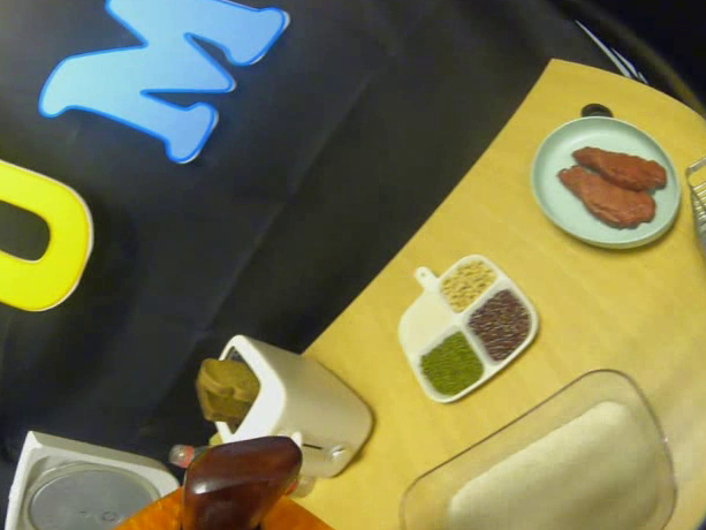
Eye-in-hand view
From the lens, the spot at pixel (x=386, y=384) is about 49.0 centimetres away.
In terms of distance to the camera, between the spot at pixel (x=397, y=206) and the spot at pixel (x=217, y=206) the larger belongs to the spot at pixel (x=397, y=206).
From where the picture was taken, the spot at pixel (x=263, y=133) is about 52.0 centimetres away.
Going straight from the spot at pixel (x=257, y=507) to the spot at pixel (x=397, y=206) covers 60.1 centimetres.
